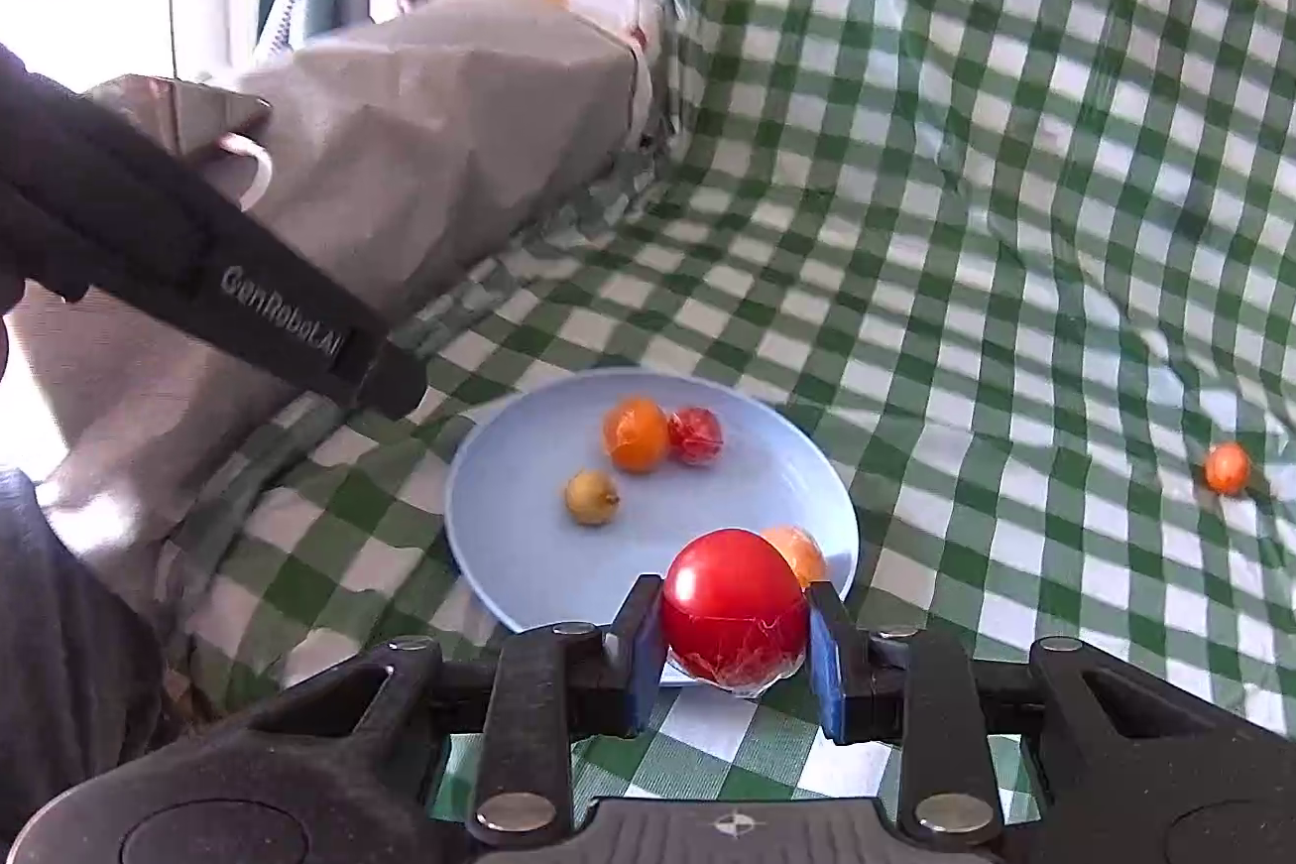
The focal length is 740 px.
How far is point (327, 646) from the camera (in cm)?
27.4
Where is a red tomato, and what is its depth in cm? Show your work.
Pixel: (735, 617)
Endpoints: (734, 529), (734, 693)
Size in the image = 693 - 529 = 164 px
Actual size ≈ 3.1 cm
Depth = focal length · actual size / size in the image = 740 · 3.1 / 164 = 14.0 cm
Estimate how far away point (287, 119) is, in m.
0.324
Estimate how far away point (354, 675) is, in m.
0.079
